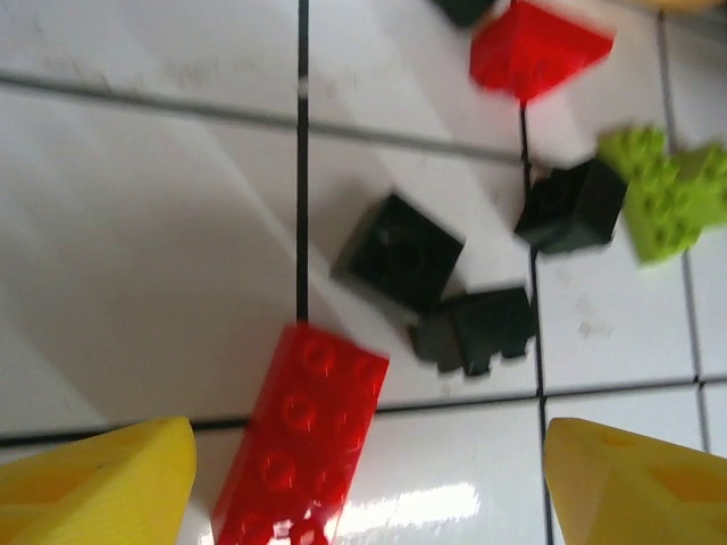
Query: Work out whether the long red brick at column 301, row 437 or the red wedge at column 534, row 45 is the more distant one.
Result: The red wedge.
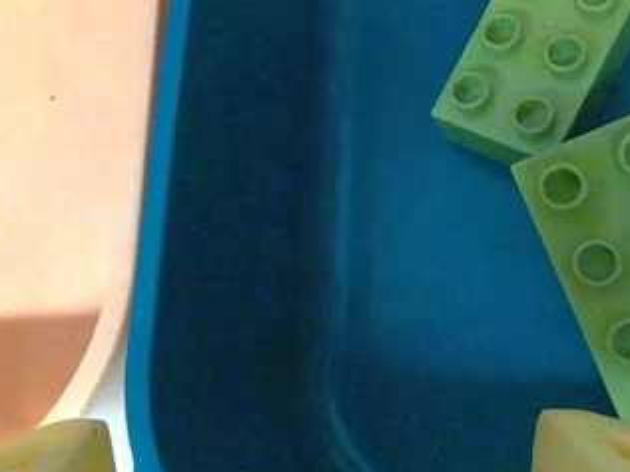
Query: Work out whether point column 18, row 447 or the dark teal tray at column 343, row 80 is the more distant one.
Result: The dark teal tray at column 343, row 80.
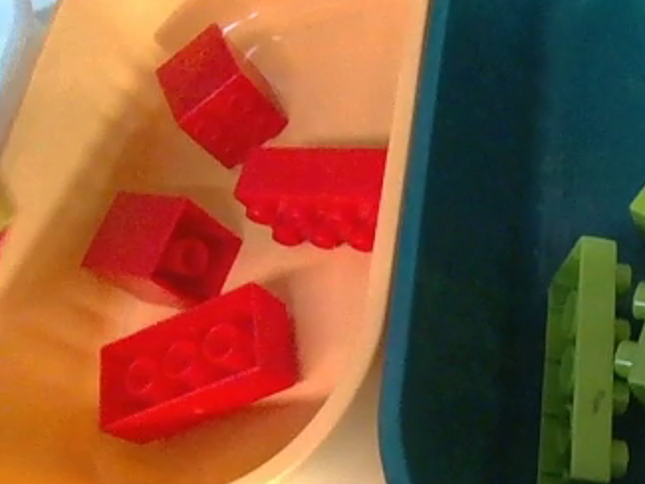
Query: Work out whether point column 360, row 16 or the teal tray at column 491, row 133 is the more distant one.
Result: Point column 360, row 16.
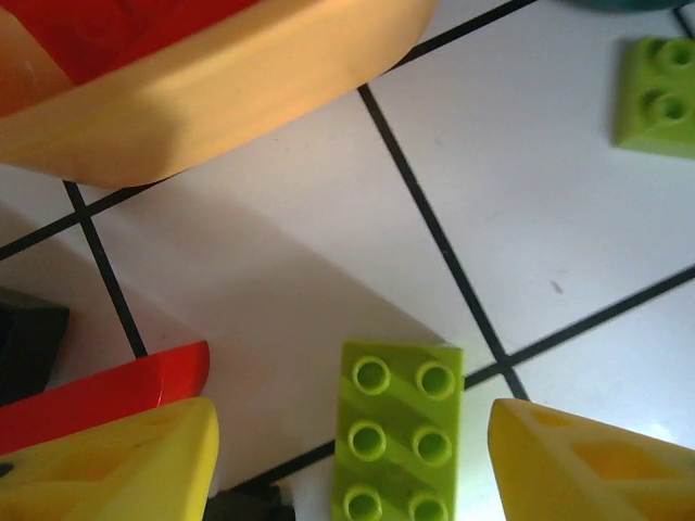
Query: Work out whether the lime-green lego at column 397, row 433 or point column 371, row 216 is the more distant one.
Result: Point column 371, row 216.
